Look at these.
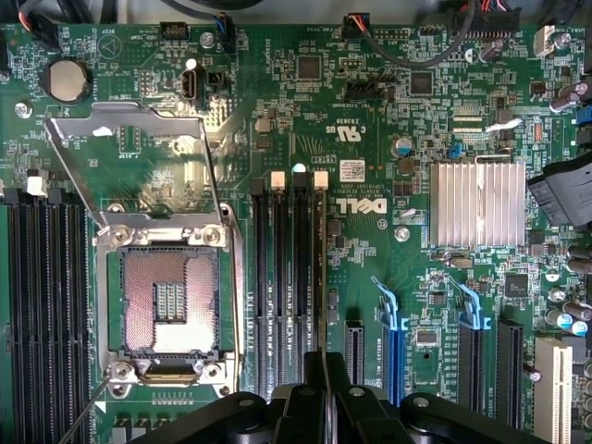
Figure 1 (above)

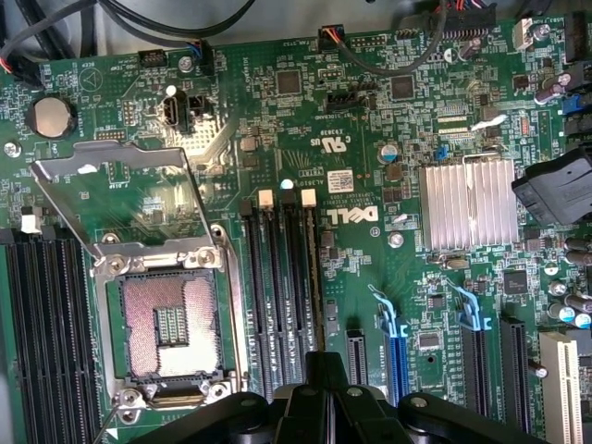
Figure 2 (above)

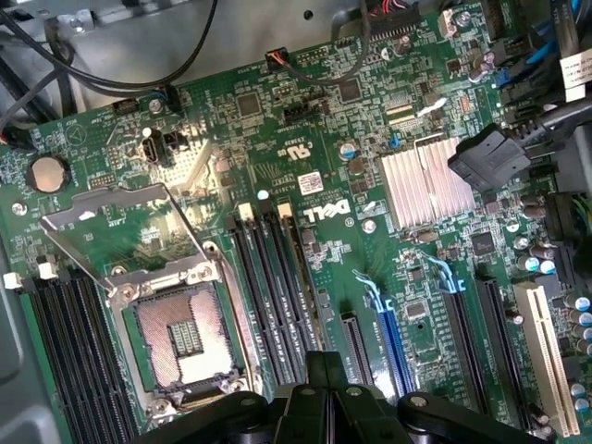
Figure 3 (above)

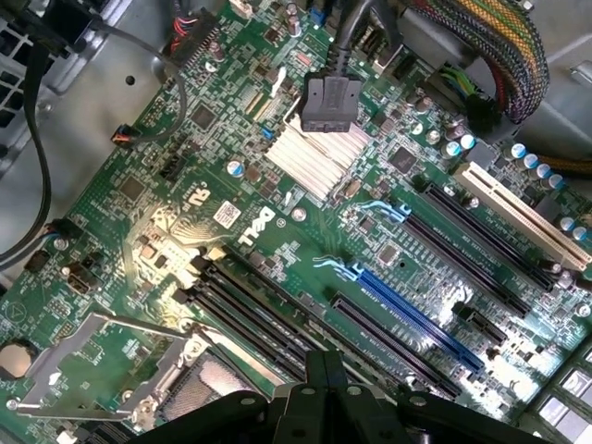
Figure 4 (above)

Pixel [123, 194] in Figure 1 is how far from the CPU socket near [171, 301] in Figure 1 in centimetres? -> Roughly 6.2 centimeters.
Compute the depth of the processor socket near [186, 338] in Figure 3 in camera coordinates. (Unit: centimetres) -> It's roughly 21.7 centimeters from the lens.
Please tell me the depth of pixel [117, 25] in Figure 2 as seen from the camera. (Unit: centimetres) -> The camera is 20.4 centimeters from pixel [117, 25] in Figure 2.
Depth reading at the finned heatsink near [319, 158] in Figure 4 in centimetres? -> Roughly 20.1 centimeters.
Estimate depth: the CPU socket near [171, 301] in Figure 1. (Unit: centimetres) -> Depth: 19.1 centimeters.
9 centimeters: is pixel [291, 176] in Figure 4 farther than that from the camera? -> Yes
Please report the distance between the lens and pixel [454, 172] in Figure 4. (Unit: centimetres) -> Roughly 20.9 centimeters.
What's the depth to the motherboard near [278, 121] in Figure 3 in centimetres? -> Around 21.2 centimeters.
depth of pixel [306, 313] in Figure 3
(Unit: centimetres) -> About 21.4 centimeters.
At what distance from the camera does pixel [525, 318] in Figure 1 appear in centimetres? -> 19.4 centimeters or so.
